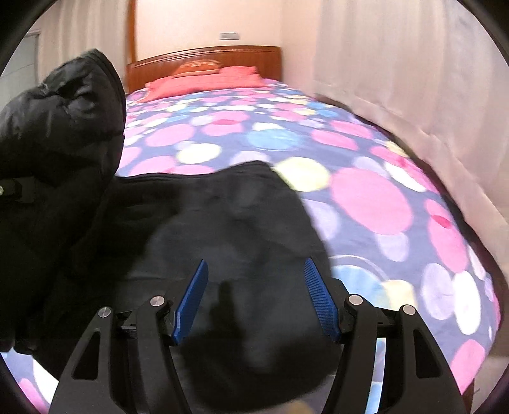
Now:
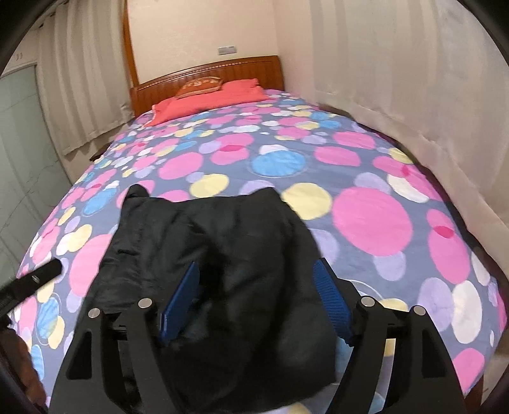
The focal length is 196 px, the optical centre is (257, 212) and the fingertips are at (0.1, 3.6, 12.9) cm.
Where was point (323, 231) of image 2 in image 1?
[322, 203]
